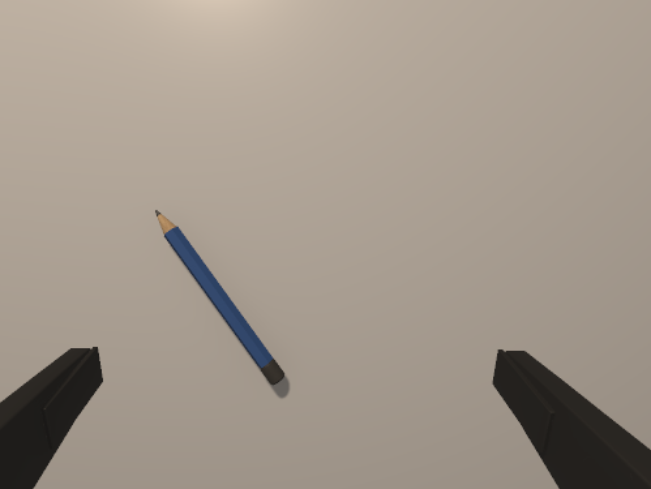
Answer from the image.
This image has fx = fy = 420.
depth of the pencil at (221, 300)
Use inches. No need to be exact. 9 in.
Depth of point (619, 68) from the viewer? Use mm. 244 mm.
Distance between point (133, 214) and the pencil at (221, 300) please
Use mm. 75 mm.
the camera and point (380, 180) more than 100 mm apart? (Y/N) Y.
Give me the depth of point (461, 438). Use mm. 250 mm.
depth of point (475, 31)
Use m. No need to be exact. 0.24 m.
